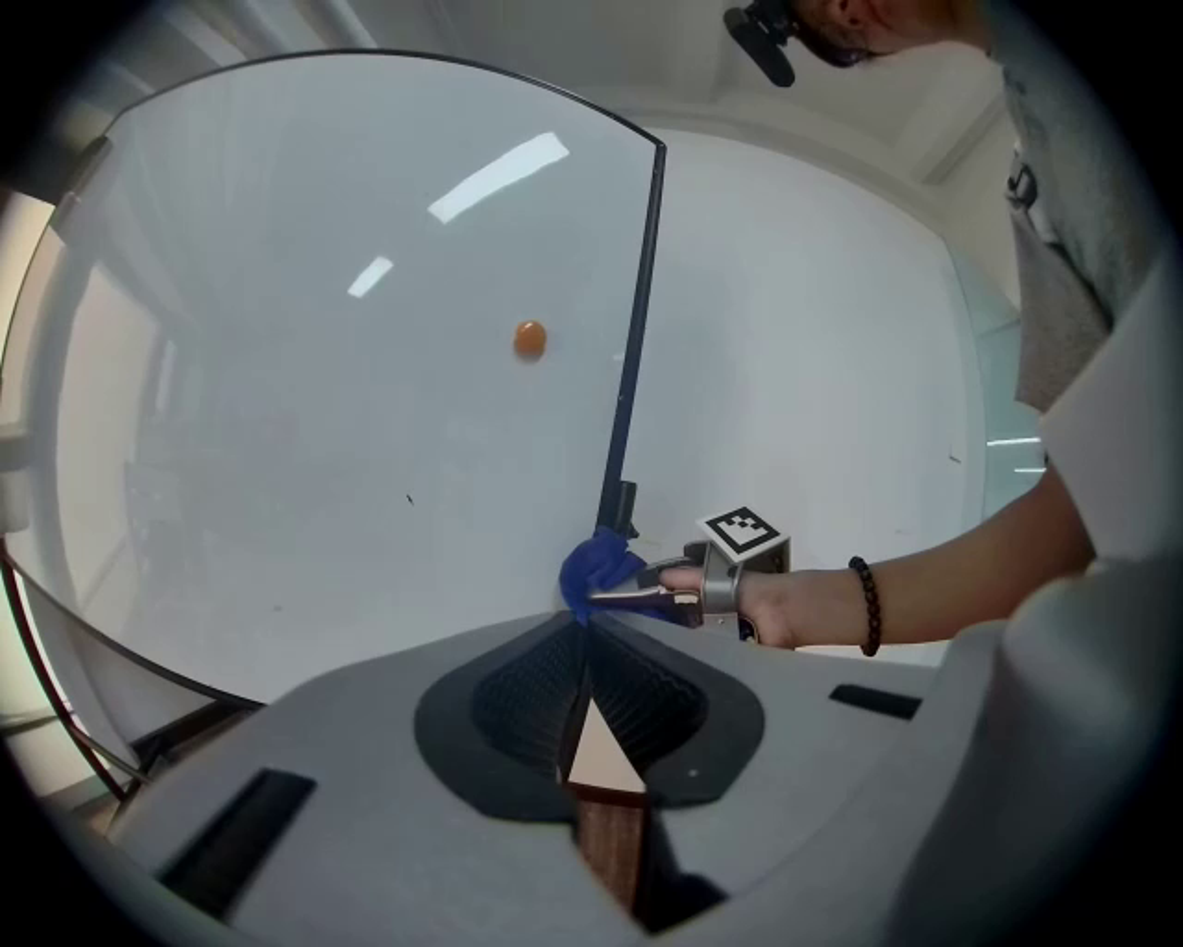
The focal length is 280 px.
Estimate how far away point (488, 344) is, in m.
0.234
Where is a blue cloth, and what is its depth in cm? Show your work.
Position in the image: (601, 561)
Opposite edges: (566, 601), (626, 541)
Size in the image = sqrt((626 - 566)**2 + (601 - 541)**2) = 85 px
Physical size ~ 8.7 cm
Distance = focal length * physical size / size in the image = 280 * 8.7 / 85 = 28.7 cm
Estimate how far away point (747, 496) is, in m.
0.655
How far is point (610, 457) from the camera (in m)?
0.312
